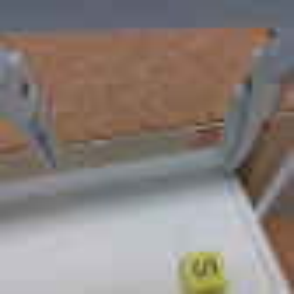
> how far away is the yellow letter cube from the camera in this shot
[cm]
33.6cm
